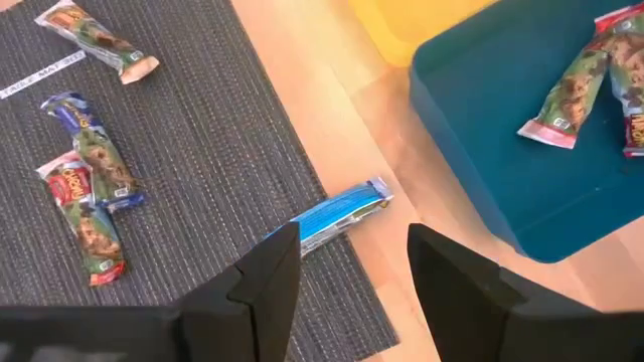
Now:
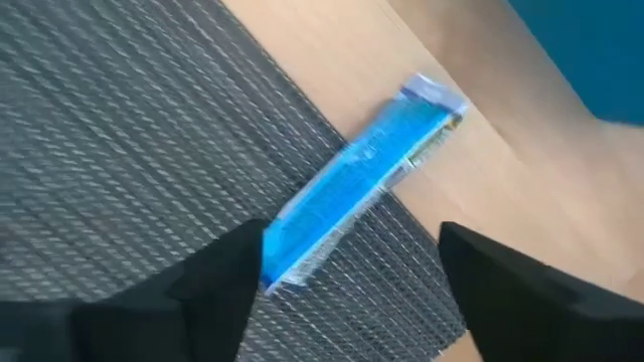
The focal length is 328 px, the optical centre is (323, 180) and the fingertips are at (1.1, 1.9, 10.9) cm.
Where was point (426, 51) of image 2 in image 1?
[387, 165]
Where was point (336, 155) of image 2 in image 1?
[320, 204]
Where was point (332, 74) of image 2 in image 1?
[330, 162]
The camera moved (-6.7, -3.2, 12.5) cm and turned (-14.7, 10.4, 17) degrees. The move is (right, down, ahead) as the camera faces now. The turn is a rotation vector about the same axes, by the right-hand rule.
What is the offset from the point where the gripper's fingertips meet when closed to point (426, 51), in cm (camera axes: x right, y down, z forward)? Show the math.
Match in image 1: (387, 165)
Lens distortion: small
Without the rotation = (387, 165) rotated by (14.7, -10.4, -17) degrees = (309, 70)
Disparity in x = 309 - 426 = -117 px
Pixels from centre = 309 - 323 = -14 px
Depth = (focal length × move right - pixels from centre × move ahead) / disparity = (328 × (-6.7) - (-14) × 12.5) / (-117) = (-2197.6 - (-175)) / (-117) = -2022.6 / (-117) = 17.3 cm
Right of the camera = (x - centre x) × depth / focal length = (426 - 323) × 17.3 / 328 = 5.4 cm
Down from the camera = (y - centre y) × depth / focal length = (51 - 180) × 17.3 / 328 = -6.8 cm
Offset = (right, down, depth) - fingertips = (5.4, -6.8, 17.3) - (1.1, 1.9, 10.9) = (4.3, -8.7, 6.4) cm
If I closed now, would that point be between the fingertips? no
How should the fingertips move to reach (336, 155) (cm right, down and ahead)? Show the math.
Match in image 1: (320, 204)
Lens distortion: small
Without the rotation = (320, 204) rotated by (14.7, -10.4, -17) degrees = (255, 129)
Disparity in x = 255 - 336 = -81 px
Pixels from centre = 255 - 323 = -68 px
Depth = (focal length × move right - pixels from centre × move ahead) / disparity = (328 × (-6.7) - (-68) × 12.5) / (-81) = (-2197.6 - (-850)) / (-81) = -1347.6 / (-81) = 16.6 cm
Right of the camera = (x - centre x) × depth / focal length = (336 - 323) × 16.6 / 328 = 0.7 cm
Down from the camera = (y - centre y) × depth / focal length = (155 - 180) × 16.6 / 328 = -1.3 cm
Offset = (right, down, depth) - fingertips = (0.7, -1.3, 16.6) - (1.1, 1.9, 10.9) = (-0.4, -3.2, 5.7) cm
If I closed now, would that point be between the fingertips? no
